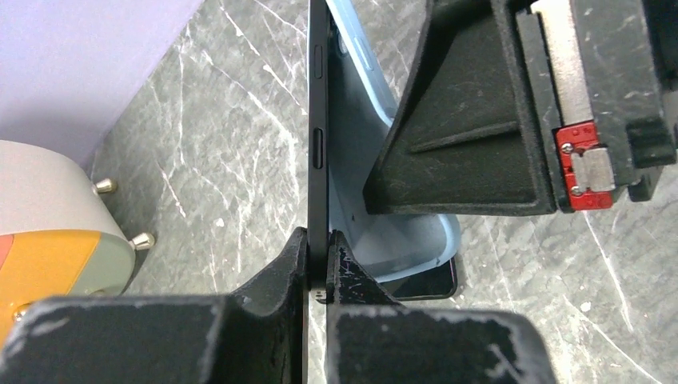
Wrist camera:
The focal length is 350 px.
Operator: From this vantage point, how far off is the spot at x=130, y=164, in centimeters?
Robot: Somewhere near 53.5 centimeters.
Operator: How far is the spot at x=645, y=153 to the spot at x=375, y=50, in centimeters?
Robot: Estimated: 33.7 centimeters.
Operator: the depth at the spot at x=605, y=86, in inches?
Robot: 2.6 inches.
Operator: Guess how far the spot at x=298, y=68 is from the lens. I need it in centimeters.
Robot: Its depth is about 41.2 centimeters.
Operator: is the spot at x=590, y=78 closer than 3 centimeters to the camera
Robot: no
